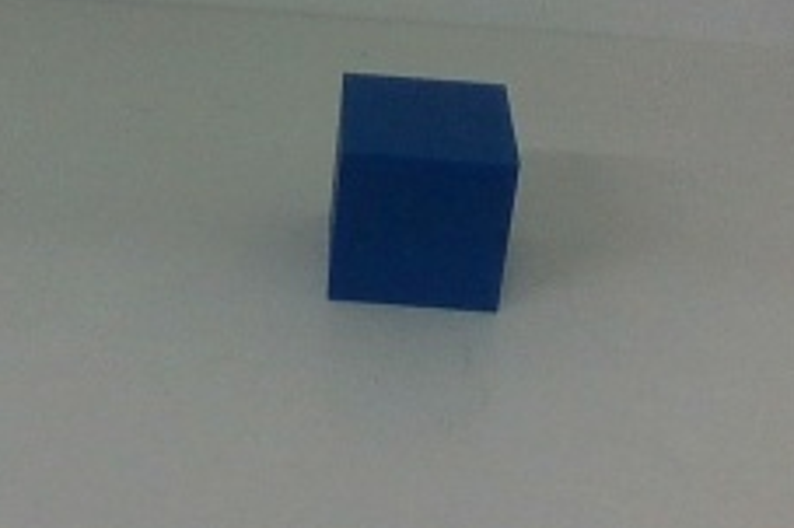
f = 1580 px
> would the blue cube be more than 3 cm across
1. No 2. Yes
2. Yes
